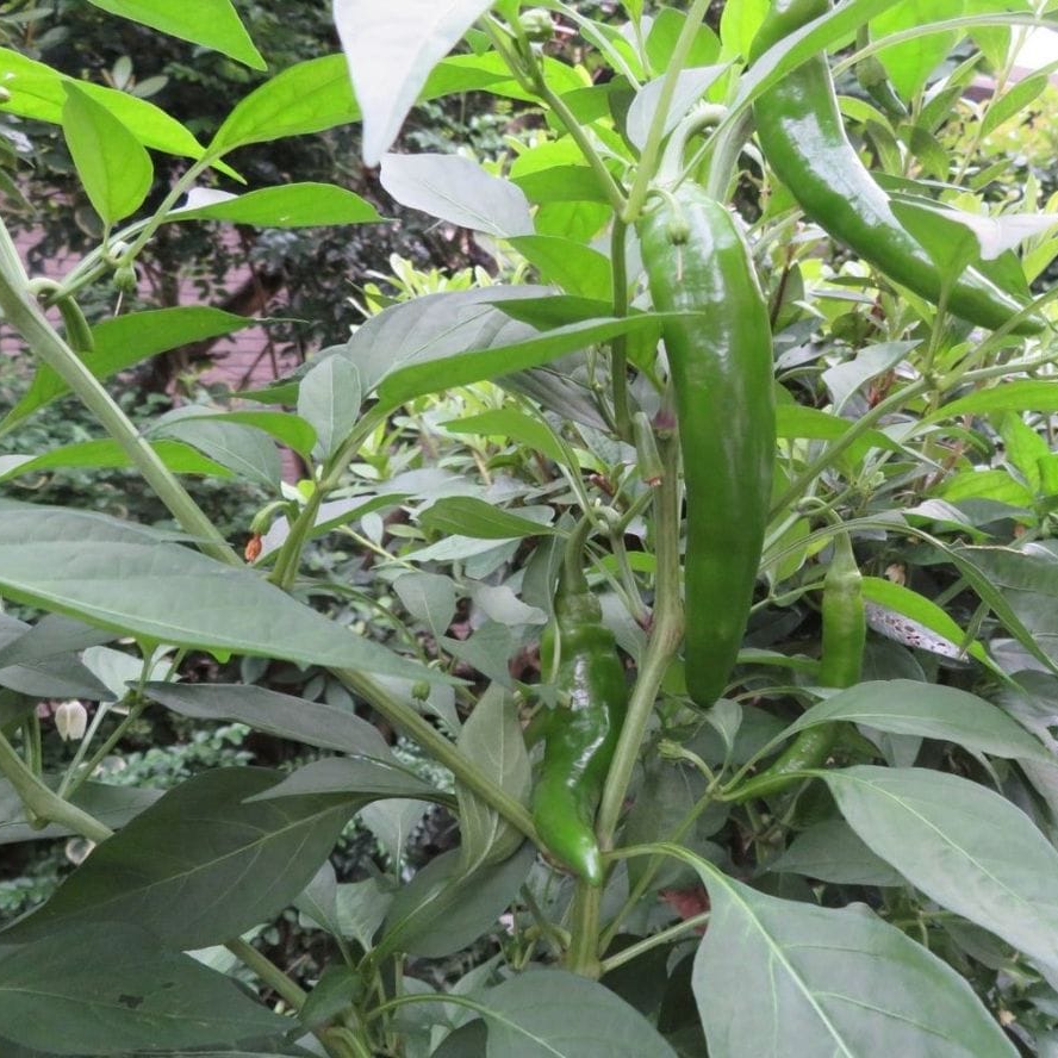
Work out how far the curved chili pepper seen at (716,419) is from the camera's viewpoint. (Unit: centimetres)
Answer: Estimated at 29.9 cm.
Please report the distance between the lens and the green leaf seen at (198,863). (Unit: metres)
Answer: The depth is 0.321 m.
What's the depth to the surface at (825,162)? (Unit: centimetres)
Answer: Maybe 31.9 cm.
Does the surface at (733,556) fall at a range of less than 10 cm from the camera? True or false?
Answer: false
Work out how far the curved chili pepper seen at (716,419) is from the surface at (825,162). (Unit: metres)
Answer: I'd say 0.080 m.
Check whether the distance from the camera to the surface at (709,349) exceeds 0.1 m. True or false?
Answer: true
